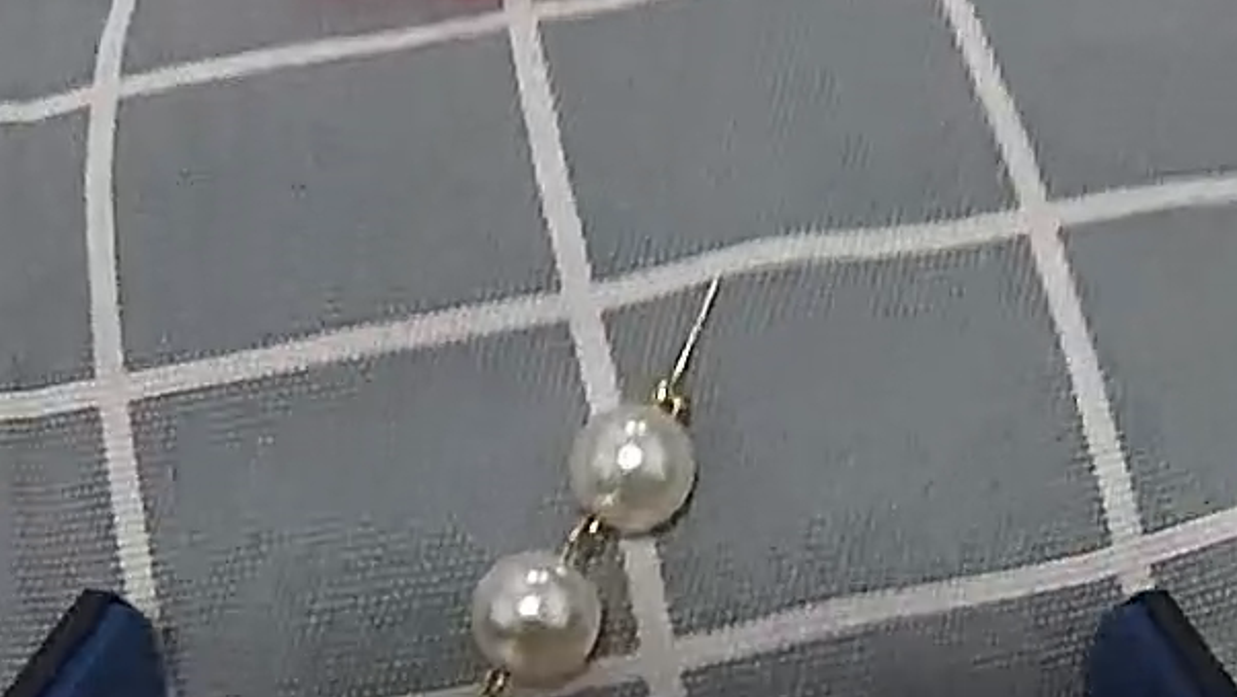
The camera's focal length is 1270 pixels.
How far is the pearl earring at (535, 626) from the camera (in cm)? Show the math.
Physical span ≈ 1.2 cm
Opposite edges: (471, 597), (593, 653)
Span in pixels = √((593 - 471)² + (653 - 597)²) = 134 px
Depth = focal length · physical span / span in pixels = 1270 · 1.2 / 134 = 11.4 cm
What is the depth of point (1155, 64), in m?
0.14
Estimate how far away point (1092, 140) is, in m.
0.14
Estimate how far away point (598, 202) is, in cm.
13.1
